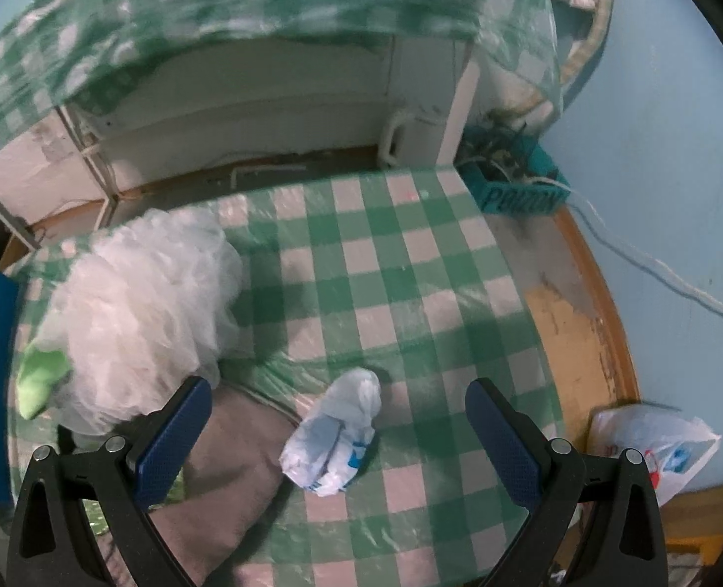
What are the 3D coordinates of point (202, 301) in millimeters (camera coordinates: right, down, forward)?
(-90, 4, 158)

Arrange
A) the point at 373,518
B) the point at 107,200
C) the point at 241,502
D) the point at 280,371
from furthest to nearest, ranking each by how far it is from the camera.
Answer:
the point at 107,200, the point at 280,371, the point at 373,518, the point at 241,502

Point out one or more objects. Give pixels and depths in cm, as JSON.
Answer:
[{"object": "grey-brown cloth", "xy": [233, 478], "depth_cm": 15.5}, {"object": "pouf", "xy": [148, 320], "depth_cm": 13.8}]

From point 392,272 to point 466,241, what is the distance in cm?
8.2

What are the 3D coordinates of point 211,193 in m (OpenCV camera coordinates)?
(-0.433, -0.294, 0.782)

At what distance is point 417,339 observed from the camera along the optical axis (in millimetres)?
251

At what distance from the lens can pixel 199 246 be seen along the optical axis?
168 mm

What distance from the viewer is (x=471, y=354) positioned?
9.49 inches

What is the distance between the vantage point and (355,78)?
2.001ft

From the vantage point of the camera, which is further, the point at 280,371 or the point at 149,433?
the point at 280,371

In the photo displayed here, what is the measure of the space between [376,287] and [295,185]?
0.136 metres

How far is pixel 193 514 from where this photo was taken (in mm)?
124

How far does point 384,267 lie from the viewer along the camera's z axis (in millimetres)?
281

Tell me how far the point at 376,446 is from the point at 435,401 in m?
0.058

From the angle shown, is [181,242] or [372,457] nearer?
[181,242]

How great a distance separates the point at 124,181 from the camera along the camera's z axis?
71.0 centimetres

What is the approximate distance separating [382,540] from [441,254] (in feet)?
0.826

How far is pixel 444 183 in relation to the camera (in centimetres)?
31.5
